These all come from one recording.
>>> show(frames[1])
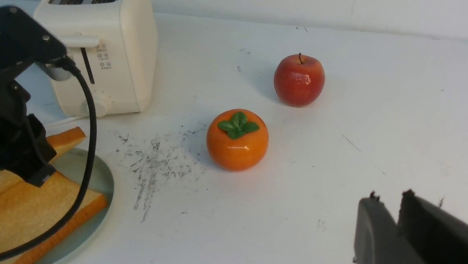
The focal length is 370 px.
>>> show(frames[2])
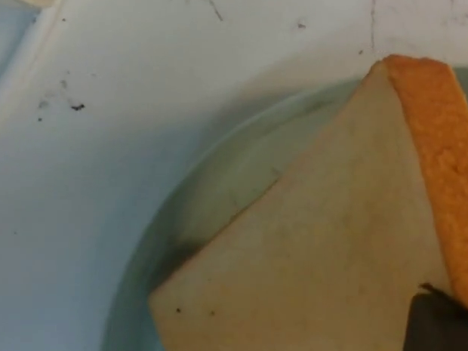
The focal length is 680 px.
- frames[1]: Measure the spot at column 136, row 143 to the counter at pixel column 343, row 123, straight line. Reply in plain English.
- My estimate is 12.4 in.
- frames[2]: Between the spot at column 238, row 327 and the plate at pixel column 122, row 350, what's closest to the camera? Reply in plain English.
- the spot at column 238, row 327
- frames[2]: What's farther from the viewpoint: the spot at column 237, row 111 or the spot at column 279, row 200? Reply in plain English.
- That's the spot at column 237, row 111.
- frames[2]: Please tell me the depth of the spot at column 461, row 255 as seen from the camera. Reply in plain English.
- Depth: 4.2 in.
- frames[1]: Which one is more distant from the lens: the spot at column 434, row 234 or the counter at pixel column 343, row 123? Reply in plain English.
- The counter at pixel column 343, row 123 is farther.
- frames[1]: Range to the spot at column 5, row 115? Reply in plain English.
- 12.9 in.
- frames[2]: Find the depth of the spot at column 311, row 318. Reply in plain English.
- Depth: 5.9 in.
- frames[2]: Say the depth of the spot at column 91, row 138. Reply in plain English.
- About 8.5 in from the camera.
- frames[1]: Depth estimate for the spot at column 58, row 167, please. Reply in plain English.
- It's roughly 19.7 in from the lens.
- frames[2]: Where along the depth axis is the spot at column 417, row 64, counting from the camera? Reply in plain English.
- I'd estimate 4.9 in.
